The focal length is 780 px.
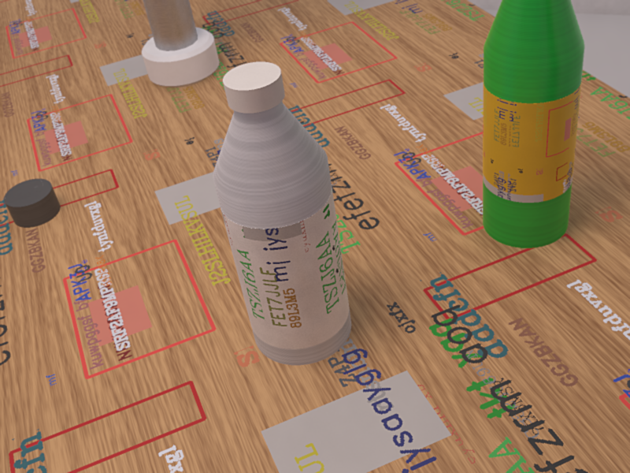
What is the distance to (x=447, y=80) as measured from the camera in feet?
2.423

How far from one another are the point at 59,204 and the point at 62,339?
16.4 cm

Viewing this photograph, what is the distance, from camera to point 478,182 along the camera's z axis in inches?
23.91

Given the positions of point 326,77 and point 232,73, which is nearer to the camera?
point 232,73

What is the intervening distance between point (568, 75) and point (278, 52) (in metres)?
0.431

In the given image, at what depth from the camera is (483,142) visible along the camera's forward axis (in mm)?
519

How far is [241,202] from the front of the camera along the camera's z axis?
1.343ft

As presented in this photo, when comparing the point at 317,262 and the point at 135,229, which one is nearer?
the point at 317,262

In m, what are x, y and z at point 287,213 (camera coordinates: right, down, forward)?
(-0.015, -0.012, 0.411)

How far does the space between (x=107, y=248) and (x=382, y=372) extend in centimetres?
25.3

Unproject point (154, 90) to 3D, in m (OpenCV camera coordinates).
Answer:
(-0.166, -0.151, 0.804)

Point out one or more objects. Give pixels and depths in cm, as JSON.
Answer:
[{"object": "bottle", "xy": [281, 222], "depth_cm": 41.4}, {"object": "cylinder", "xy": [32, 202], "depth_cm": 62.9}]

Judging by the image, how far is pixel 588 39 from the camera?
2404 mm

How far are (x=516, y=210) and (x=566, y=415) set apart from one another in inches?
5.86

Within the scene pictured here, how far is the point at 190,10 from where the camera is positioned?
0.782 m

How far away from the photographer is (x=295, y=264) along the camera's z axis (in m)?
0.433

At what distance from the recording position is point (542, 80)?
45.9cm

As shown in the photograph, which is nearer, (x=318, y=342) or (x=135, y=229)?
(x=318, y=342)
